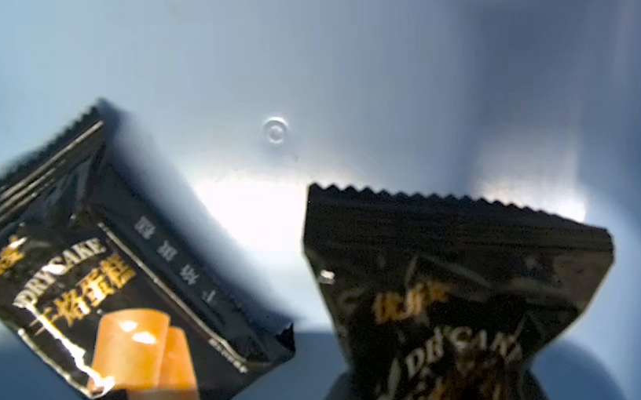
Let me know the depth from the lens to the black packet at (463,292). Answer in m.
0.100
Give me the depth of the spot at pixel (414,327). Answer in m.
0.103
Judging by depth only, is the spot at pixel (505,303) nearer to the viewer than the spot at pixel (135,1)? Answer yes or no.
Yes
